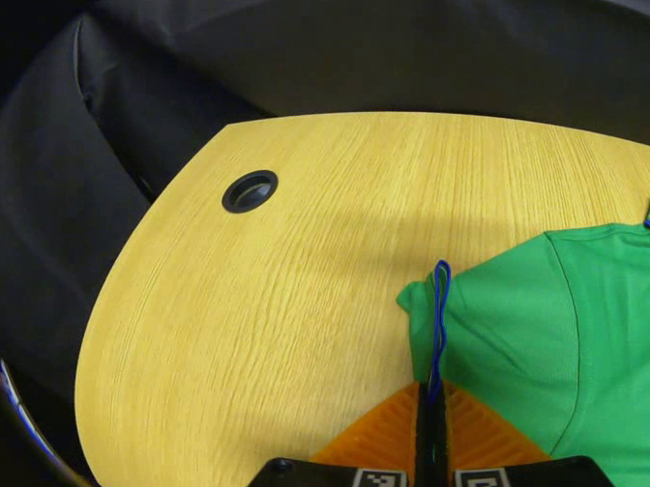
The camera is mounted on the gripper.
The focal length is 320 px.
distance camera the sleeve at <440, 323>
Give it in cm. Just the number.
13.9
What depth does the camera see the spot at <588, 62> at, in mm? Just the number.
158
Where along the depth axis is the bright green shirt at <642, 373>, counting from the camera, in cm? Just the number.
7.9
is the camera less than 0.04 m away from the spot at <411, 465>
No.
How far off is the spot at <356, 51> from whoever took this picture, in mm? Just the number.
253
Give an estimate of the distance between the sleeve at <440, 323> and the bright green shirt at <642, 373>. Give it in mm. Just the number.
117
